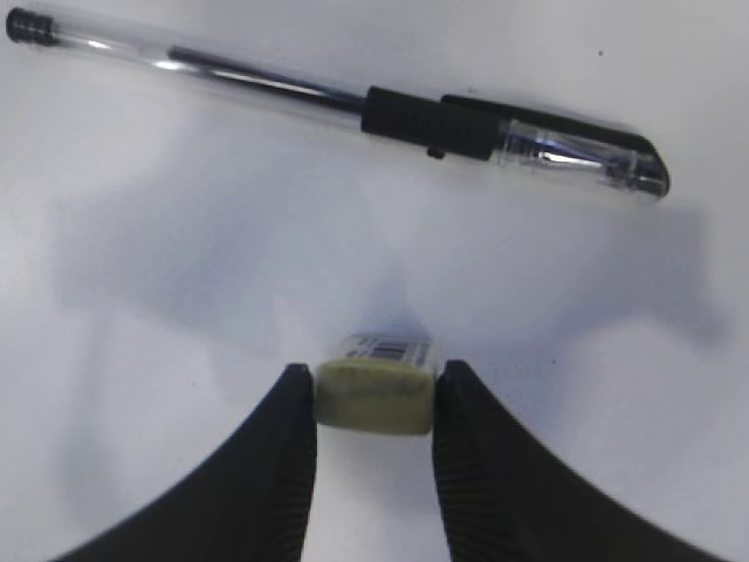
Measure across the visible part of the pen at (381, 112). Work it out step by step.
True span ≈ 15.4 cm
Edge pixels: (9, 36), (667, 171)
Span in pixels = √((667 - 9)² + (171 - 36)²) = 672 px
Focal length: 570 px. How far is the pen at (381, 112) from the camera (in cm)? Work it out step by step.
Depth = focal length · true span / span in pixels = 570 · 15.4 / 672 = 13.1 cm
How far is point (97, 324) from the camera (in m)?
0.15
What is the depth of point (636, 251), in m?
0.13
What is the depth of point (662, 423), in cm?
13.7
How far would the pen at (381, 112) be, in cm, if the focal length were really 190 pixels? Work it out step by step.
Depth = focal length · true span / span in pixels = 190 · 15.4 / 672 = 4.4 cm
